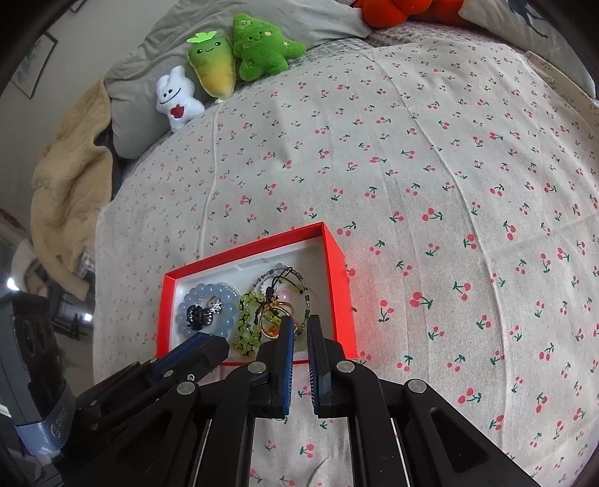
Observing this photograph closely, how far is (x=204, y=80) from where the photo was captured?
385 millimetres

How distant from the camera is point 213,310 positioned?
0.19 metres

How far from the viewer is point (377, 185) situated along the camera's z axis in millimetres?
202

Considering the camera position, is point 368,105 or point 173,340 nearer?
point 173,340

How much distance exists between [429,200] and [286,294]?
150 mm

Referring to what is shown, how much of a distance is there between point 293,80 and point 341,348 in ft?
1.27

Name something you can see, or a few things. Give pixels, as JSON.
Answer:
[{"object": "gold rings", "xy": [279, 308]}, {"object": "beige blanket", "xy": [67, 187]}]

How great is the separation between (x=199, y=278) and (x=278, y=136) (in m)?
0.21

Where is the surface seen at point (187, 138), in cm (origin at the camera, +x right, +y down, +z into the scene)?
(-21.9, -24.1, 36.0)

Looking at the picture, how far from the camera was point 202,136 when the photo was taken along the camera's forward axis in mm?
347

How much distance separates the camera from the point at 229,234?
0.26 metres

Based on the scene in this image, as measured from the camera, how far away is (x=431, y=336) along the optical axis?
143mm

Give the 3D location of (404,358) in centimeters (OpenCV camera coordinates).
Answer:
(7.5, 6.9, 14.6)

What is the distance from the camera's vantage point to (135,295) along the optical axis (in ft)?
1.05

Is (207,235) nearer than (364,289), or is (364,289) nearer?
(364,289)

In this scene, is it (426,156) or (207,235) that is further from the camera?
(207,235)

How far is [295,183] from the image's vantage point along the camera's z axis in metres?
0.24

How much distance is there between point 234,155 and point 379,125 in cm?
21.3
